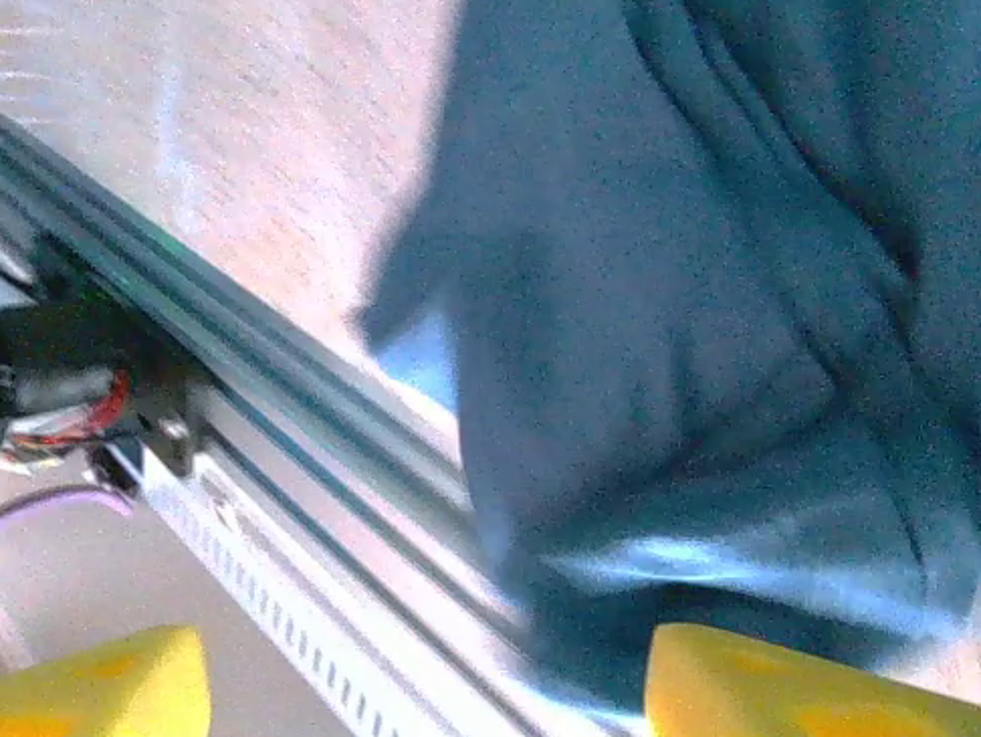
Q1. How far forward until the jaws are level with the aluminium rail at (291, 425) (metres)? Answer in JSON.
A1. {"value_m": 0.237}

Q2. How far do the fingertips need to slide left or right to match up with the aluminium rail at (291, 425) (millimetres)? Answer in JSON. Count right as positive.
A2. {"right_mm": -57}

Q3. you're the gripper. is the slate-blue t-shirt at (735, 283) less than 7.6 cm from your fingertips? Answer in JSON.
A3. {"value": false}

